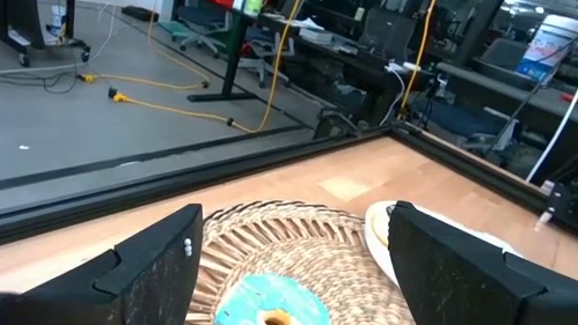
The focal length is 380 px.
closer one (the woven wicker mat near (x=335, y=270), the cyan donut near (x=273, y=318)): the cyan donut
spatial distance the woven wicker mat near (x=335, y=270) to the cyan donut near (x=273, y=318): 0.13 m
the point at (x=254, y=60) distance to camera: 3.50 m
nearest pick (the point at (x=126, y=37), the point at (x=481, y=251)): the point at (x=481, y=251)
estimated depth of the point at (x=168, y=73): 3.10 m
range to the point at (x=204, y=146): 2.14 m
